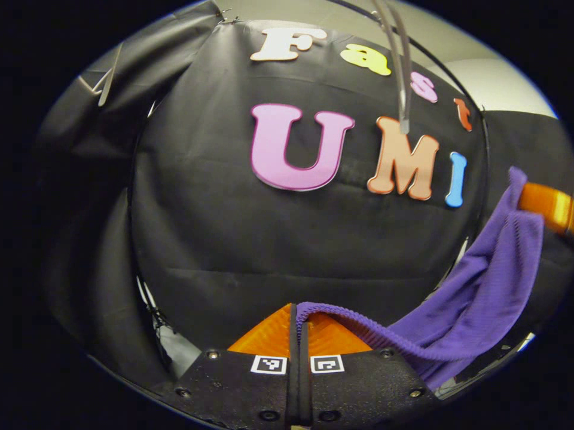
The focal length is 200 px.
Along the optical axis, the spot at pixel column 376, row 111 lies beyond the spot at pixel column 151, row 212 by 77 millimetres.
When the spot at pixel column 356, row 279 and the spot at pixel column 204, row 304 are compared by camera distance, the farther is the spot at pixel column 356, row 279.
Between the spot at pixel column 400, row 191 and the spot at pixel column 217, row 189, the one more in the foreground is the spot at pixel column 217, row 189.
